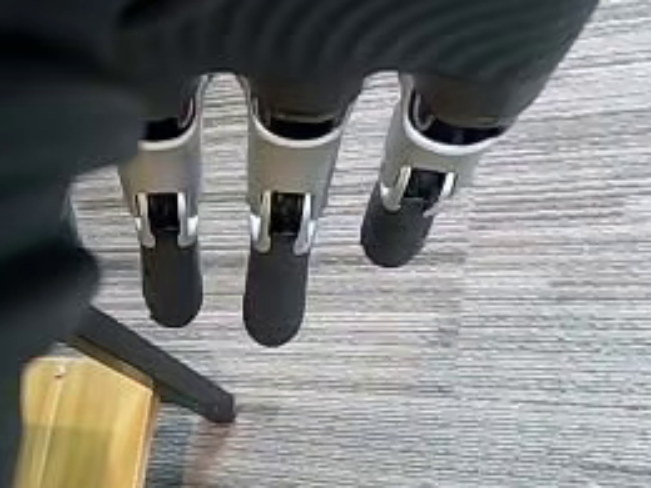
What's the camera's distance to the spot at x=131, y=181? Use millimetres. 129 mm
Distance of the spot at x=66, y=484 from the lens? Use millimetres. 523 mm
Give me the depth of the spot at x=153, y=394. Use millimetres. 552 mm
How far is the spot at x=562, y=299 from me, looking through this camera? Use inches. 23.3 in
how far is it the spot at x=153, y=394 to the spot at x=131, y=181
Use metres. 0.451 m
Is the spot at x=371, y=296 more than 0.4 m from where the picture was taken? Yep
